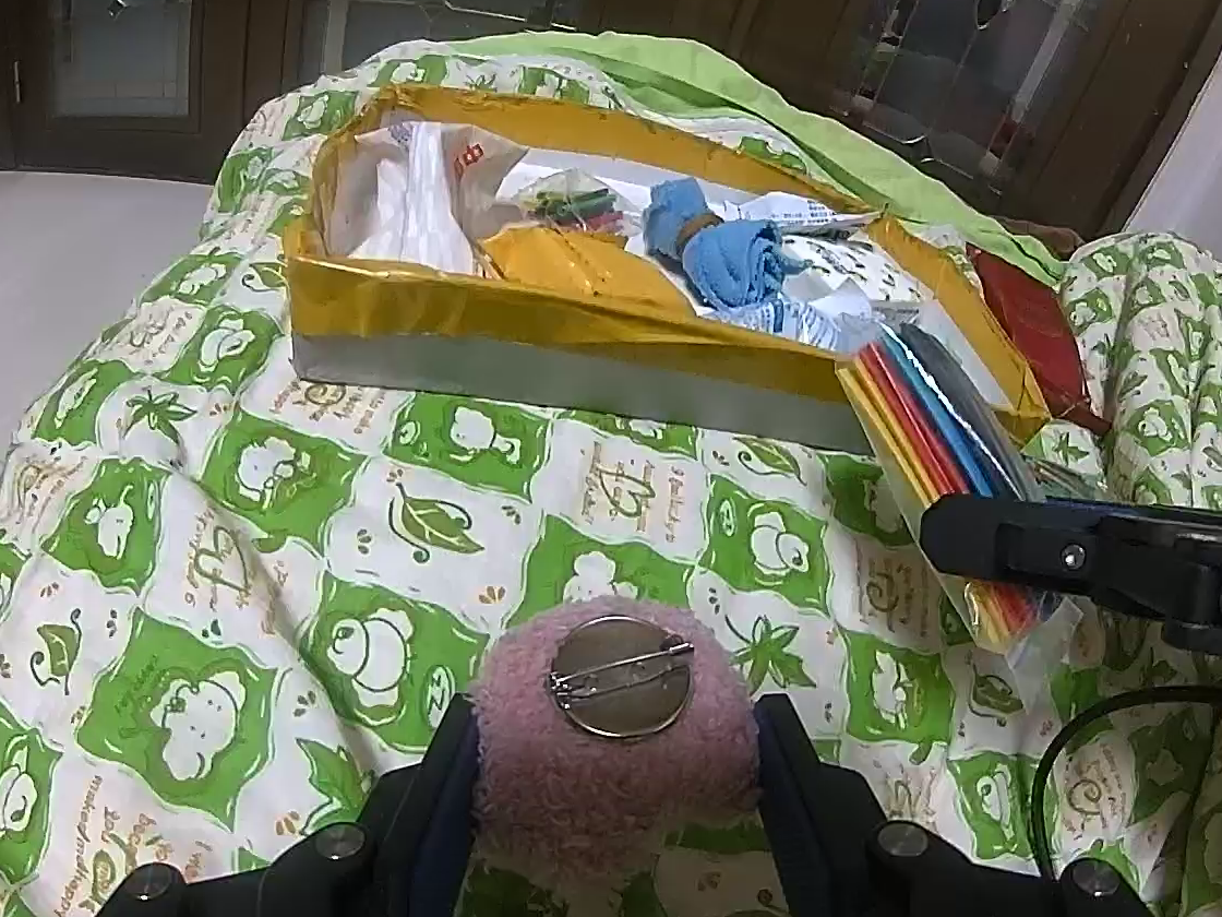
**What is the distance between the camera and the tray at (516, 325)? No need to be exact. Say it as you would aloud.**
eighteen centimetres

**Do you know how wide the pink fuzzy brooch at (614, 762) is? No need to be exact. Say it as you would aloud.**
five centimetres

**Tell me the distance between the tray at (516, 325) and the pink fuzzy brooch at (614, 762). No need to be exact. Say it as you would aloud.**
thirteen centimetres

**Which is closest to the camera between the pink fuzzy brooch at (614, 762) and the green-patterned quilt at (189, 587)?**
the pink fuzzy brooch

